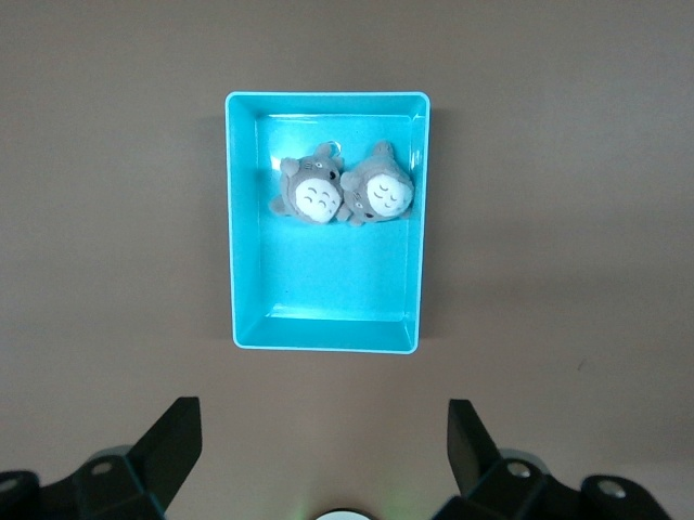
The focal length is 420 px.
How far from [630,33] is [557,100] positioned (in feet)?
0.394

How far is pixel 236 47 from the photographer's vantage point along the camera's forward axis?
1.890 feet

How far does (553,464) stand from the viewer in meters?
0.675

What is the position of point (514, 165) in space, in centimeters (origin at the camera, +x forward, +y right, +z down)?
(59.0, 23.1, -14.0)

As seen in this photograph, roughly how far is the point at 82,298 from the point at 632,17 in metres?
0.883

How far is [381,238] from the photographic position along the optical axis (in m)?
0.618

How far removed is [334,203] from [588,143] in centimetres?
36.3

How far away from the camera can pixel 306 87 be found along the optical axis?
583 mm

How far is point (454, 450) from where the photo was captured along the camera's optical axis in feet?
0.459

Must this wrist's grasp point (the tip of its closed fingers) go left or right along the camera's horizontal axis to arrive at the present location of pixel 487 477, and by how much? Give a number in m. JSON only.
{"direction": "right", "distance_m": 0.044}

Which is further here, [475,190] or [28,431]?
[28,431]

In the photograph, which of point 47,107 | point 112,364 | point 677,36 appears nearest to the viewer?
point 677,36

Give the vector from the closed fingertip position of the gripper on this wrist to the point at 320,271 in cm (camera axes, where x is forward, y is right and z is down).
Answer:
(46.7, -3.5, -5.2)

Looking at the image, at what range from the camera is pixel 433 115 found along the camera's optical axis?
0.583 metres

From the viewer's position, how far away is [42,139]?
24.02 inches

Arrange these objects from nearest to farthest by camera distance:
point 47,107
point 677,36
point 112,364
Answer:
point 677,36, point 47,107, point 112,364

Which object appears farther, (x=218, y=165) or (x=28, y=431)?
(x=28, y=431)

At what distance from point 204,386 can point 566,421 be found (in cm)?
58.0

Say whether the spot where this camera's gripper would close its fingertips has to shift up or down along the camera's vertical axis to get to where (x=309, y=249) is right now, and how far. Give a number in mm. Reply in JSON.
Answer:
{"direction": "up", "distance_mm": 84}

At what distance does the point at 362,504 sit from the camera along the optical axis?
704 mm

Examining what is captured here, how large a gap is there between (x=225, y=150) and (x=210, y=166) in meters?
0.032

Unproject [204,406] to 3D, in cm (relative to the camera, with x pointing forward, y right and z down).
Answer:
(68.2, -23.8, 23.2)

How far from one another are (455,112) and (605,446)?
574mm

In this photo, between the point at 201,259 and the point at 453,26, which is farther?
the point at 201,259

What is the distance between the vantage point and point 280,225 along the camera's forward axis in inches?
24.43

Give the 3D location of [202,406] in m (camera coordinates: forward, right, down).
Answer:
(0.682, -0.242, 0.232)

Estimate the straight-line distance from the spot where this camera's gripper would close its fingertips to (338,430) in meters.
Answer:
0.556
